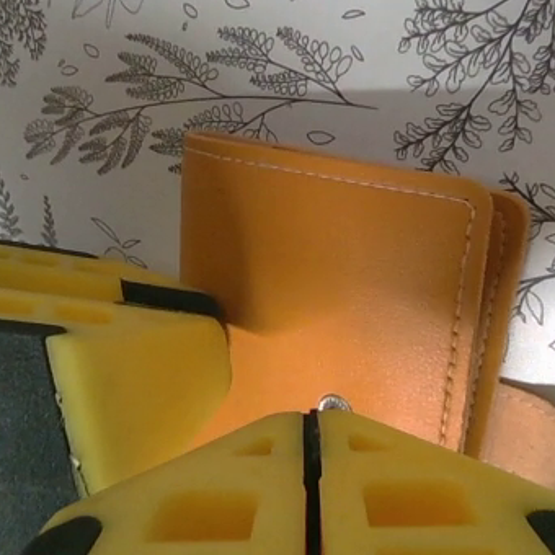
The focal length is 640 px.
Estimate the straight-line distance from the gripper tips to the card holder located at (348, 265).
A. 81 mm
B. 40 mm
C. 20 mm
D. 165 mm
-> B
